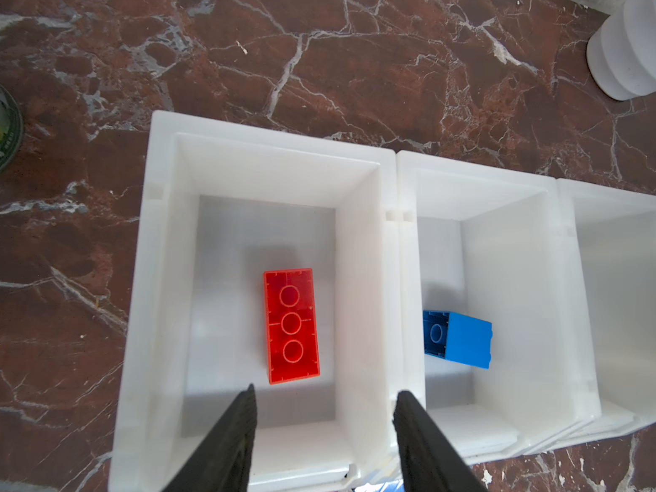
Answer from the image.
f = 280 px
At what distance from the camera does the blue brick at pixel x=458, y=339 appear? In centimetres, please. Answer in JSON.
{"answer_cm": 20.2}
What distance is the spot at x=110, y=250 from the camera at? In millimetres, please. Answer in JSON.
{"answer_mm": 178}
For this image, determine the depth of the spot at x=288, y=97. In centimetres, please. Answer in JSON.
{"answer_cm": 23.2}
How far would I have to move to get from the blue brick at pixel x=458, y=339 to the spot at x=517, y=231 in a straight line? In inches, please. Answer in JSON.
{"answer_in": 3.3}
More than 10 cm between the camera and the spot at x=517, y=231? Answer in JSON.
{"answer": true}
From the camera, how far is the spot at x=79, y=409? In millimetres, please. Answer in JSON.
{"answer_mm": 162}
